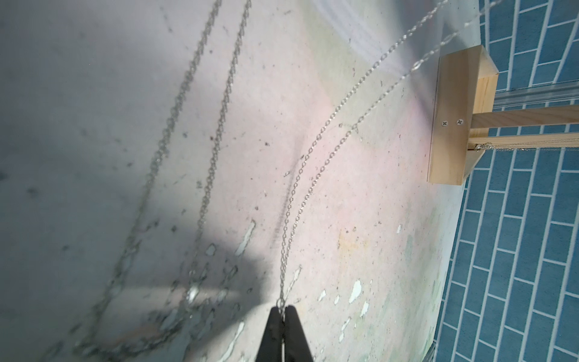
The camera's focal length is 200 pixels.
estimated 3D distance, the surface at (466, 262) to the surface at (180, 232) (cm): 83
the surface at (180, 232) range from camera (cm): 7
camera range to the surface at (438, 257) (cm): 46
the surface at (438, 257)–the surface at (475, 197) distance (cm): 32
depth of the surface at (466, 262) (cm): 62
true distance the surface at (279, 171) to the surface at (298, 91) (cm): 4
sensor-to-surface at (279, 171) distance (cm): 10
